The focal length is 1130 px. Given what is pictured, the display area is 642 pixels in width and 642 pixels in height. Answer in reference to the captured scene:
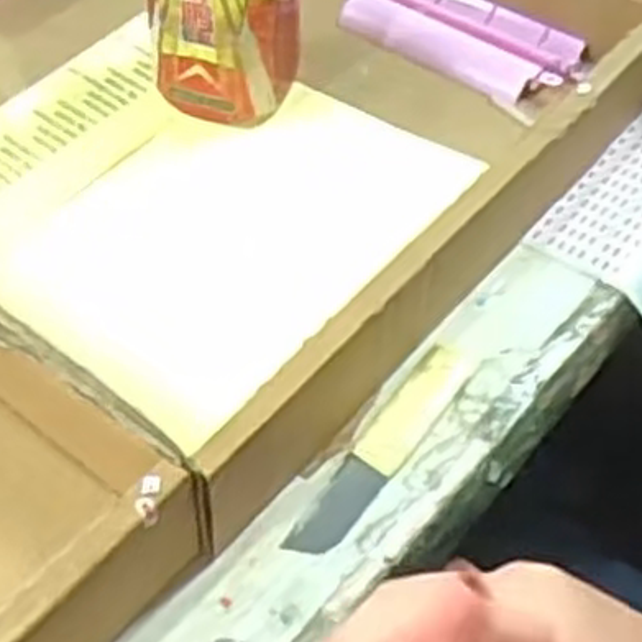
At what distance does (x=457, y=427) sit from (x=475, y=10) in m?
0.26

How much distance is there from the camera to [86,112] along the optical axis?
55.3 cm

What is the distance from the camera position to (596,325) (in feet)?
1.61

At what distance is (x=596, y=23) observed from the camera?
1.891 ft

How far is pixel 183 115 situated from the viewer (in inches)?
21.67

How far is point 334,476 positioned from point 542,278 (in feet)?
0.46

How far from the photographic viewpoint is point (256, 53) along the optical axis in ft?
1.70

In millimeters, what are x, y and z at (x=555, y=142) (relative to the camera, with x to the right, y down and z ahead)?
(100, -77, 484)

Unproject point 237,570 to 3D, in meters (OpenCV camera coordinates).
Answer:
(-0.031, 0.090, 0.414)

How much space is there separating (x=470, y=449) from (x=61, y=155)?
0.24 metres

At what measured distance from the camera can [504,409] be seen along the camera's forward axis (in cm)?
46.1

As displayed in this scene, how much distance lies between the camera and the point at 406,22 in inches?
23.53

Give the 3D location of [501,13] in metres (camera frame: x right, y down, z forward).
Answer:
(0.097, -0.166, 0.604)

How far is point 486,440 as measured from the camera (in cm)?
45.2

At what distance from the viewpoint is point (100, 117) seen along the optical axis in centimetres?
55.1
